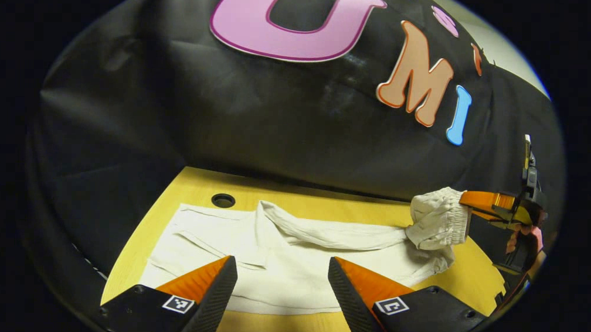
Measured from the camera, is the surface at column 409, row 197 farther than the surface at column 183, row 159?
yes
Estimate how far from the lens the surface at column 184, row 132 is.
35.9 cm
quick check: the surface at column 388, row 273 or the surface at column 179, row 146 closer to cam?
the surface at column 388, row 273
What distance is the surface at column 304, row 110 from the camera at?
36.4 cm
Between the surface at column 253, row 317 and the surface at column 179, row 146, what's the distance?
42.6 cm
Work out how far the surface at column 388, row 273 is from the surface at column 304, row 110.
41.6 cm
